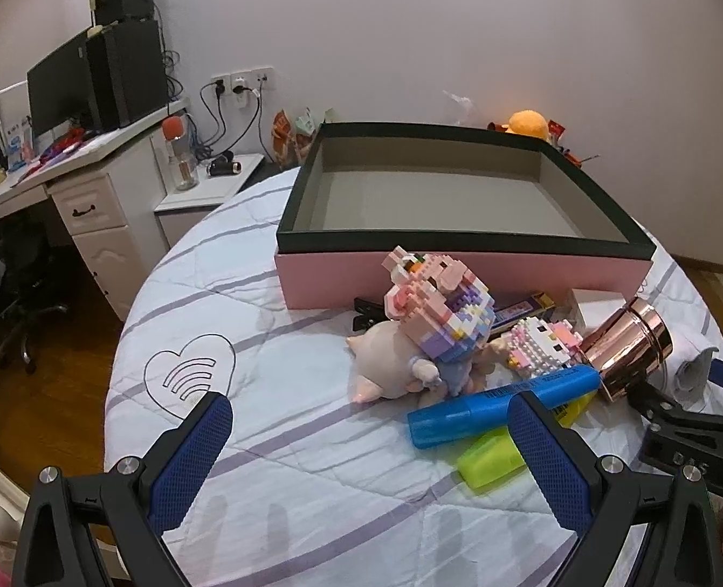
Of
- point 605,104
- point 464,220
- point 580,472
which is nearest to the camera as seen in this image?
point 580,472

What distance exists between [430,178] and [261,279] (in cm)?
22.6

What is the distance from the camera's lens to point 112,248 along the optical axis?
0.850 metres

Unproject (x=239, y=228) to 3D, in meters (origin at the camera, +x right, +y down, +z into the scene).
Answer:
(-0.113, -0.061, 0.290)

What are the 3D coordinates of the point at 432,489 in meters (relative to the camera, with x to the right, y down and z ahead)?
(0.033, 0.091, 0.133)

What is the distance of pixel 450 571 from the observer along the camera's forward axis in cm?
10.2

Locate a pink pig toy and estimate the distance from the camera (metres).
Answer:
[386,364], 0.155 metres

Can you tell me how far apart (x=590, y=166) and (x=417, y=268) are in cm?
146.3

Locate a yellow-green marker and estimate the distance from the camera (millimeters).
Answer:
(488, 461), 131 millimeters

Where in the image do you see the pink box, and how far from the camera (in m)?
[339, 281], 0.204 m

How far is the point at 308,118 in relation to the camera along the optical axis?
103.4 cm

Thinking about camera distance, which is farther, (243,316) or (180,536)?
(243,316)

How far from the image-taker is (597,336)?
157 mm

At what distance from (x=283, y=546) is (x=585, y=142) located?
5.040 feet

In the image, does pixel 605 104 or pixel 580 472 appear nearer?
pixel 580 472

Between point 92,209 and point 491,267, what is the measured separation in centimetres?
107.6

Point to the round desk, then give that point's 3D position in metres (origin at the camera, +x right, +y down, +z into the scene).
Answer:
[278, 461], at (-0.041, 0.081, 0.143)

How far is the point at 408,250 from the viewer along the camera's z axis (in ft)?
0.620

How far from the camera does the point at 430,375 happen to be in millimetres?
145

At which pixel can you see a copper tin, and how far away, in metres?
(628, 352), 0.137 metres

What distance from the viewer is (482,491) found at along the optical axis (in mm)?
130

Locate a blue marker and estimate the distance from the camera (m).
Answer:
(498, 406), 0.140 m

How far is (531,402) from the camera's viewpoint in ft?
0.309
